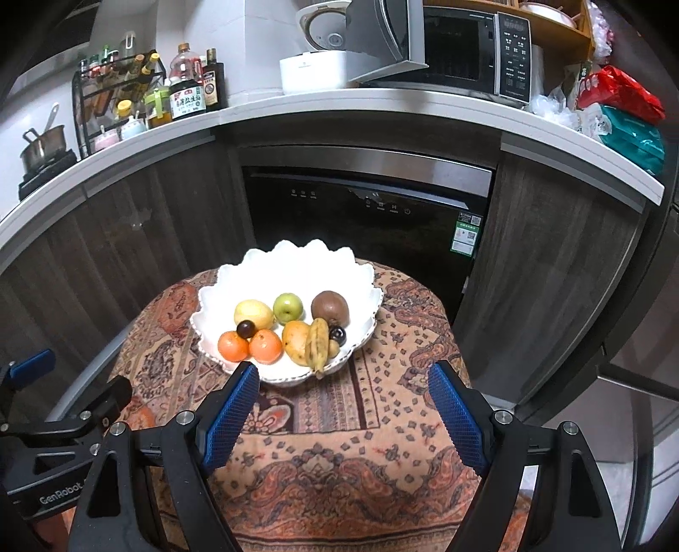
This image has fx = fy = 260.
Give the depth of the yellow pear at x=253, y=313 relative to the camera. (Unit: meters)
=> approx. 0.364m
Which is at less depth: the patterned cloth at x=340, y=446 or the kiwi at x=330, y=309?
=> the patterned cloth
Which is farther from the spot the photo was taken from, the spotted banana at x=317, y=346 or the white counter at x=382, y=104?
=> the white counter
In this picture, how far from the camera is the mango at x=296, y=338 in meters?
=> approx. 0.342m
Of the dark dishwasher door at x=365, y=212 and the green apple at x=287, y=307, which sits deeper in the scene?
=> the dark dishwasher door
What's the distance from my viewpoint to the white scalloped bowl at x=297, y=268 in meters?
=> approx. 0.472m
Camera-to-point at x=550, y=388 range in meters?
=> approx. 0.513m
